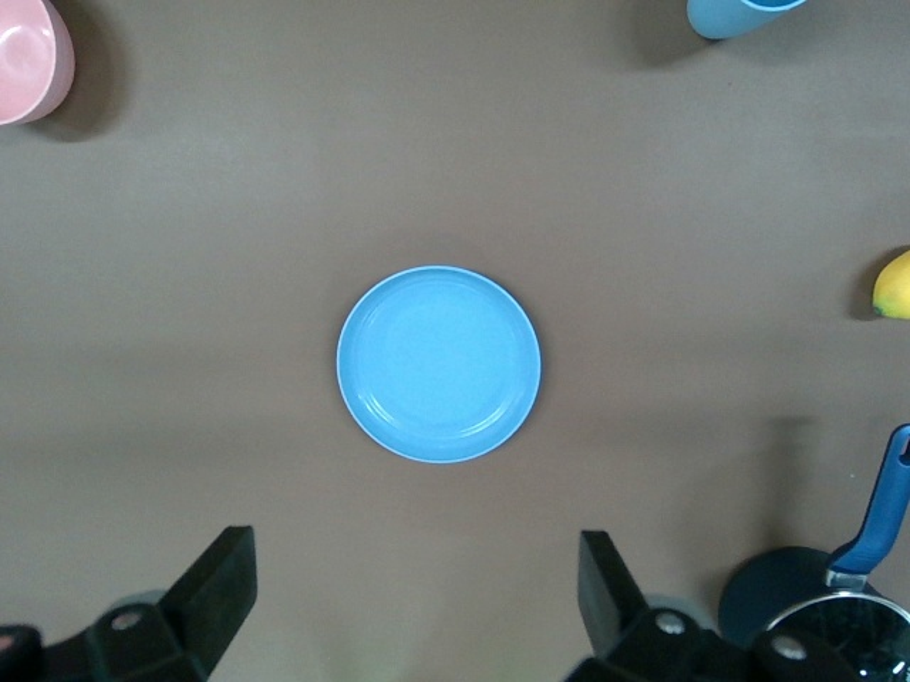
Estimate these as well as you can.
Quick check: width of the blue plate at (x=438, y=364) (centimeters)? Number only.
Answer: 20.2
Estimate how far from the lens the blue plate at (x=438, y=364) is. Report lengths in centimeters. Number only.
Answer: 55.5
